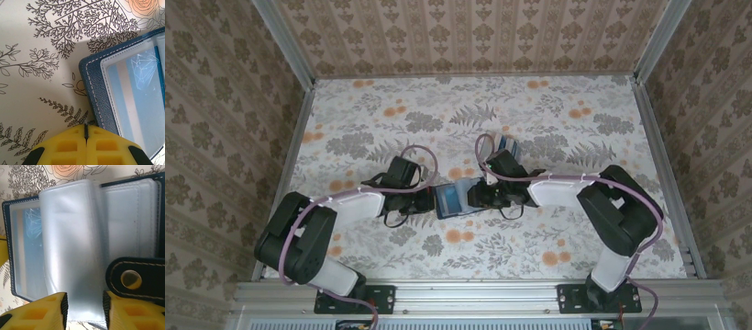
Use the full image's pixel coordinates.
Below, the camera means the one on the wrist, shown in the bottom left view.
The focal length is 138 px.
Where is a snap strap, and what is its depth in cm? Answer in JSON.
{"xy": [153, 279], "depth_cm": 6.2}
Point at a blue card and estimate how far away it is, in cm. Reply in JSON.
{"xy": [30, 249], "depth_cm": 12.9}
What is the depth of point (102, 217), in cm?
8.8
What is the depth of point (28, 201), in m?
0.122
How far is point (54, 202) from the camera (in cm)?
8.9
